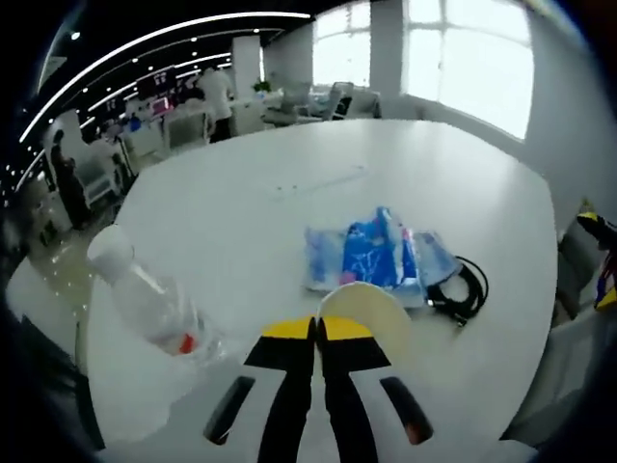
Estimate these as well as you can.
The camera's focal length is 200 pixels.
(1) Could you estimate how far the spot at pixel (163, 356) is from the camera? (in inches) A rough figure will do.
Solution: It's roughly 7 in from the lens.
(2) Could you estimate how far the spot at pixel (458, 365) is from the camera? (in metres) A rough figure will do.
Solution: Around 0.17 m.
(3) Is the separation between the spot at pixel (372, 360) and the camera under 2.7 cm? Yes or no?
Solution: no
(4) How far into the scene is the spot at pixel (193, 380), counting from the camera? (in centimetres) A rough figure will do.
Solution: Looks like 16 cm.
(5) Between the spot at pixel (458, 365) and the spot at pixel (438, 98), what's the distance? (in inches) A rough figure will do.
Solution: Just about 124 in.
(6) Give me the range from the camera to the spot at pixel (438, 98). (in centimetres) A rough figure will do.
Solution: 203 cm.
